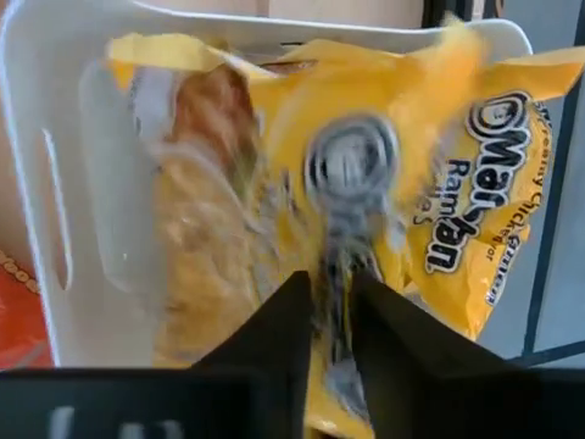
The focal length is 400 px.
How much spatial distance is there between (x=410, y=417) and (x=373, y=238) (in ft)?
0.179

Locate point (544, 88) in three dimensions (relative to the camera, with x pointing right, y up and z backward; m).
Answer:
(0.093, 0.049, -0.144)

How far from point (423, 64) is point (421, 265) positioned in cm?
8.3

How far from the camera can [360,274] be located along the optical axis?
0.331ft

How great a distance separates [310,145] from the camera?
108 mm

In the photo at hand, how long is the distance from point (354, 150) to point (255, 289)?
0.053 metres

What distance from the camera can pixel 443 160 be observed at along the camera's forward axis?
0.157 m

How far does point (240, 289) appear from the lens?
12.6 cm

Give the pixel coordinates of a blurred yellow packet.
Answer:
[388, 194]

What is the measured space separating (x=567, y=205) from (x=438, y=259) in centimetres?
175.2

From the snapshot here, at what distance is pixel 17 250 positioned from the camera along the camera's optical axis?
0.188 meters

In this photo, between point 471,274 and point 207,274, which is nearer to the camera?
point 207,274

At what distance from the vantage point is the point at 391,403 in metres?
0.070

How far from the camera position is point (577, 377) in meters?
0.034

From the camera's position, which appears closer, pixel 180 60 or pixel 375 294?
pixel 375 294

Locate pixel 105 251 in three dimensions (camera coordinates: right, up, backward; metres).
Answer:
(-0.094, -0.016, -0.197)

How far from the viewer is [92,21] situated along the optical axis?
125mm

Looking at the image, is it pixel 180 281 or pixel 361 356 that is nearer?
pixel 361 356
